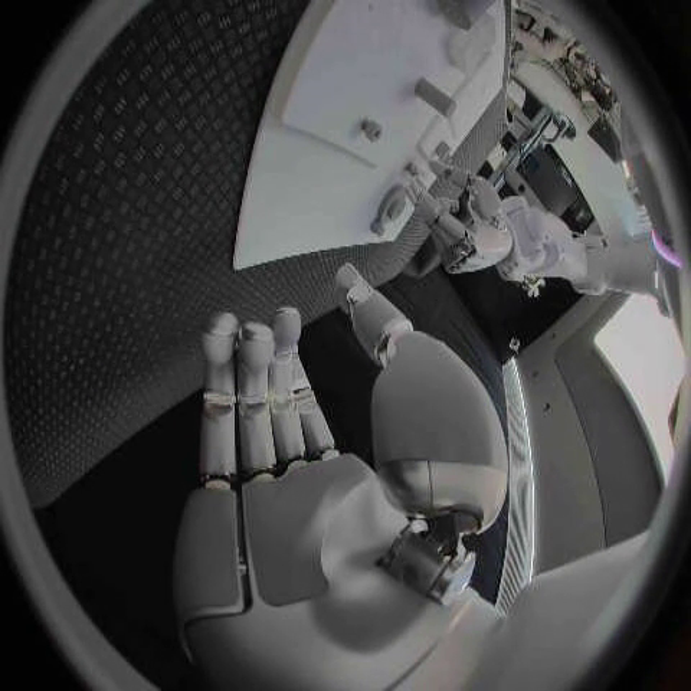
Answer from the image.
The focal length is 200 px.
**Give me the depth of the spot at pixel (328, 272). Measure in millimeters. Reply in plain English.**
In camera coordinates, the spot at pixel (328, 272) has a depth of 326 millimeters.

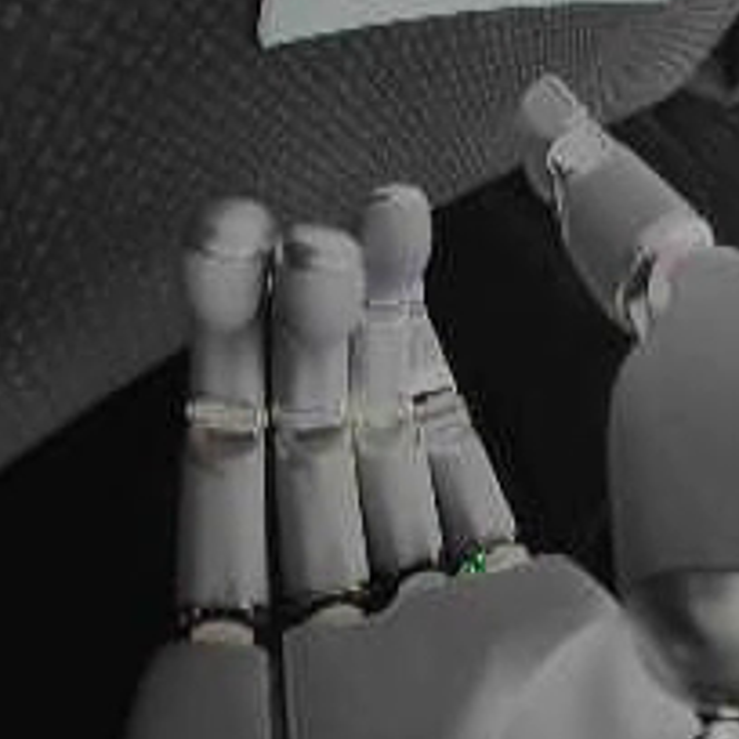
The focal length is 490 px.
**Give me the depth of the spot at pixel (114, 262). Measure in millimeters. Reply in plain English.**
In camera coordinates, the spot at pixel (114, 262) has a depth of 217 millimeters.

